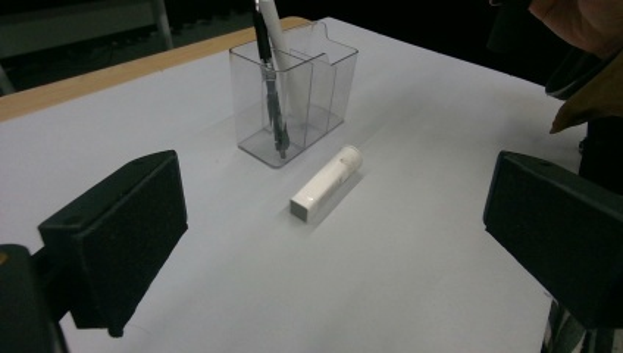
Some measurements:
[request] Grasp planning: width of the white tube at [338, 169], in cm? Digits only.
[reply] 2.0
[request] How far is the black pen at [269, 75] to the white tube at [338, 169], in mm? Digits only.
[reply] 100
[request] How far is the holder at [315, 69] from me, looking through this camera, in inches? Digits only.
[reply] 11.0
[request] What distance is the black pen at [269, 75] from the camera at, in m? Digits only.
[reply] 0.252
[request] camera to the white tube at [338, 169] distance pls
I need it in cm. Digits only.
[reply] 28.7
